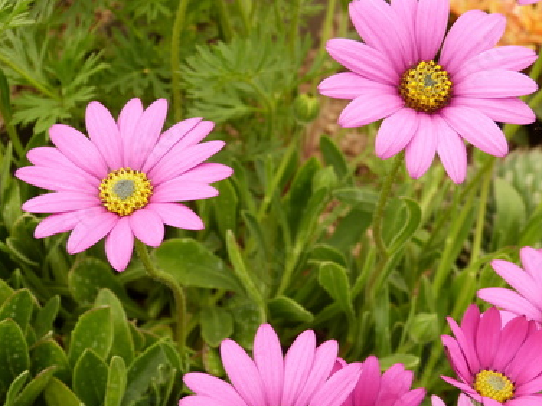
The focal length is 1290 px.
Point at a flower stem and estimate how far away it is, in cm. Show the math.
Location: (175, 291)
Opposite edges: (141, 242), (182, 360)
Span in the image = √((182 − 141)² + (360 − 242)²) = 125 px
Physical span ≈ 3.7 cm
Depth = focal length × physical span / span in the image = 1290 × 3.7 / 125 = 38.2 cm
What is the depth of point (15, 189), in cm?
45.8
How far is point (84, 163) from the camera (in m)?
0.357
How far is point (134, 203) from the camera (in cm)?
34.6
